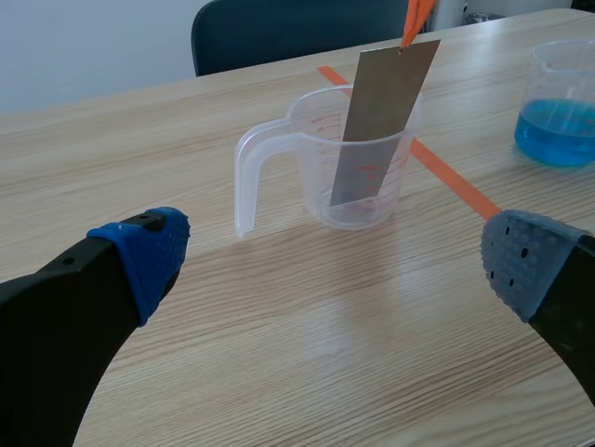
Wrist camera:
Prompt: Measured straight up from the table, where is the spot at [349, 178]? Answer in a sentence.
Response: It's 2.2 in up.

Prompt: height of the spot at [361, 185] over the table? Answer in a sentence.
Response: Its height is 1.9 in.

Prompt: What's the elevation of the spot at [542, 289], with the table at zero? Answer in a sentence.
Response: Its height is 5.1 in.

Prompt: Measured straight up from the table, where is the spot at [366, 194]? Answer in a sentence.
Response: It's 1.4 in up.

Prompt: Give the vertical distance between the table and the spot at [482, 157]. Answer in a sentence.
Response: Its height is 0.0 in.

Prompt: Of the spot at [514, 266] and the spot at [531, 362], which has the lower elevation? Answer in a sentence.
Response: The spot at [531, 362] is lower.

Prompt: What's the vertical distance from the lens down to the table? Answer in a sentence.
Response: The camera is at 8.0 in.

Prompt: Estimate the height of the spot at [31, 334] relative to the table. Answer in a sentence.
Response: Its height is 6.0 in.

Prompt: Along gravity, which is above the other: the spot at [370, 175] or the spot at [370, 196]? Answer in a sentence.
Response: The spot at [370, 175] is higher.

